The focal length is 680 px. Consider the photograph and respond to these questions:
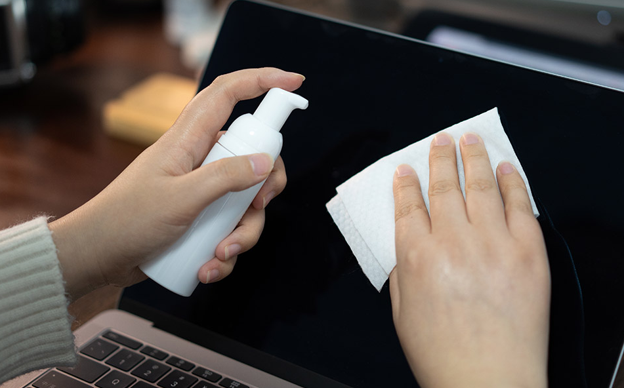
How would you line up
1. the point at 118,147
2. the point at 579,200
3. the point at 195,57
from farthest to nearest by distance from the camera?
the point at 195,57 > the point at 118,147 > the point at 579,200

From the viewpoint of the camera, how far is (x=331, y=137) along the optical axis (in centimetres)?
49

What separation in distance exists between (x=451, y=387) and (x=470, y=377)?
0.01 metres

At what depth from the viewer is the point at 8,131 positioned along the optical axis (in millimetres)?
845

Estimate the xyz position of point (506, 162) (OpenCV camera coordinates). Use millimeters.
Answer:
(121, -20, 416)

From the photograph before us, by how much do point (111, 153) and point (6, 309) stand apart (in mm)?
401

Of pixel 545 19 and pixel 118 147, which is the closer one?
pixel 118 147

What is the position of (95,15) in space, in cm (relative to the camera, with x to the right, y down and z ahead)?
(-35, -29, 114)

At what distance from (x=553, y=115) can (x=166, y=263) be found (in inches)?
10.3

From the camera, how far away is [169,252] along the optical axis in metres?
0.43

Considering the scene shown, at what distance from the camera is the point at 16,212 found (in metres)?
0.70

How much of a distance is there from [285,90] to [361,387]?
0.63 ft

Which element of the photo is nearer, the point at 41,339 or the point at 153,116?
the point at 41,339

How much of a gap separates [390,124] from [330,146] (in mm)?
47

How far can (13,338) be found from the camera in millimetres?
419

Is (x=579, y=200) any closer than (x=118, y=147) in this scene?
Yes

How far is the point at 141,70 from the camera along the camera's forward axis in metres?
0.97

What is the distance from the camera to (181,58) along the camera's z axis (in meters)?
1.00

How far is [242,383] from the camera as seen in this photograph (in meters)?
0.44

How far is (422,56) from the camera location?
1.57 ft

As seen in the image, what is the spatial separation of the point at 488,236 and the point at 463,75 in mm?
140

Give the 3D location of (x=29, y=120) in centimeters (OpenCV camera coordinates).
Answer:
(-35, -9, 87)

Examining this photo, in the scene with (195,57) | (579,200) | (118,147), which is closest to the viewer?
(579,200)
